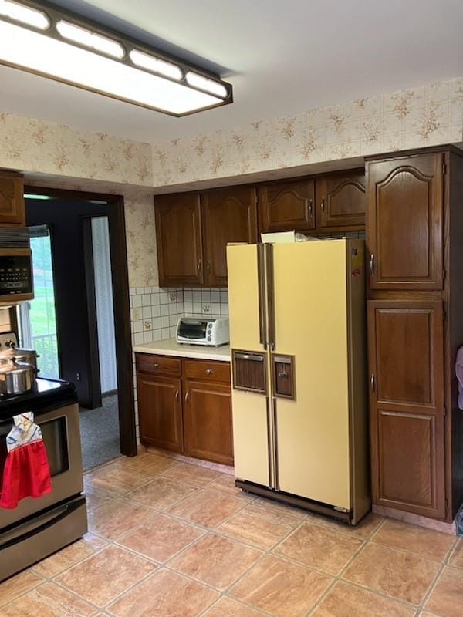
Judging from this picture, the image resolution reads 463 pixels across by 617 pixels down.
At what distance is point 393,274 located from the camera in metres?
2.89

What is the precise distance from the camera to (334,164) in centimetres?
312

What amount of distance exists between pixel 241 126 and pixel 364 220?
1.02m

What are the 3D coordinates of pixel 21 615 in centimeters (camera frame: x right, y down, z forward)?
(-96, 140, 231)

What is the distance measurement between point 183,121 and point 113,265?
139 cm

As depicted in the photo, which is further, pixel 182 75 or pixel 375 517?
pixel 375 517

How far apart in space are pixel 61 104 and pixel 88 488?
2.54m

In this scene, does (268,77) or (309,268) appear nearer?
(268,77)

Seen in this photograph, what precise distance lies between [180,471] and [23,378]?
1.56 metres

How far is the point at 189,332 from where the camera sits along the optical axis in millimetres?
4070

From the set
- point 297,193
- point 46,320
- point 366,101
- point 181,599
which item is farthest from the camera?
point 46,320

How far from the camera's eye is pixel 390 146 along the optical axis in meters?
2.81

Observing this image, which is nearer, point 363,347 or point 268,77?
point 268,77

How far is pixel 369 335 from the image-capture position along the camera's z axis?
2.98 meters

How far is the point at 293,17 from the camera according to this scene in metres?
1.85

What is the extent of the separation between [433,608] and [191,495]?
1673 millimetres

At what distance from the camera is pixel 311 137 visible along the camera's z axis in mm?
3080

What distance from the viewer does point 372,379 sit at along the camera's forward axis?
3.00 meters

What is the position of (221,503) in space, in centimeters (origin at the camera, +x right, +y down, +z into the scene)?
(-7, 128, 333)

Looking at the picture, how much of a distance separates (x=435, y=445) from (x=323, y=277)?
3.71 feet

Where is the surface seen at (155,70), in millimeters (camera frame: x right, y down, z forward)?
(-302, -947, 2018)

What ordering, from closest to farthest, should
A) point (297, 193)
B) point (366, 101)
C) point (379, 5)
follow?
1. point (379, 5)
2. point (366, 101)
3. point (297, 193)

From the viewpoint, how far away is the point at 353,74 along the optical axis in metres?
2.48
